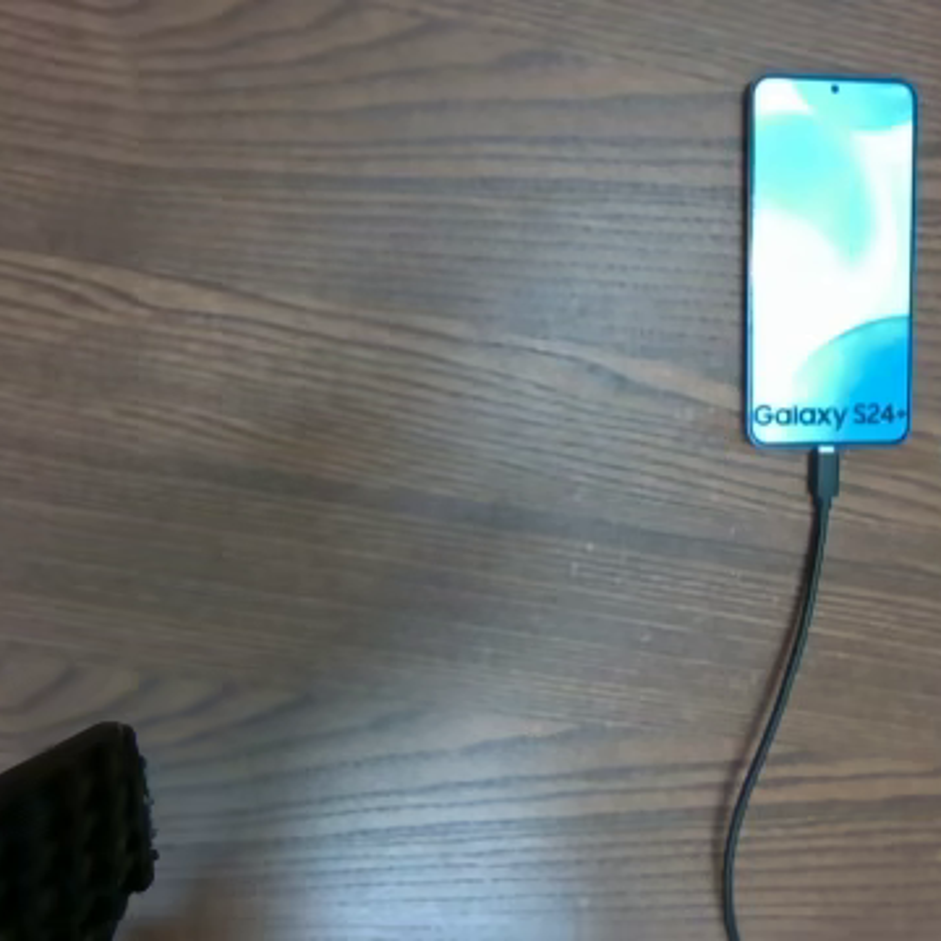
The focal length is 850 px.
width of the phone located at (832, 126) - 7.4cm.
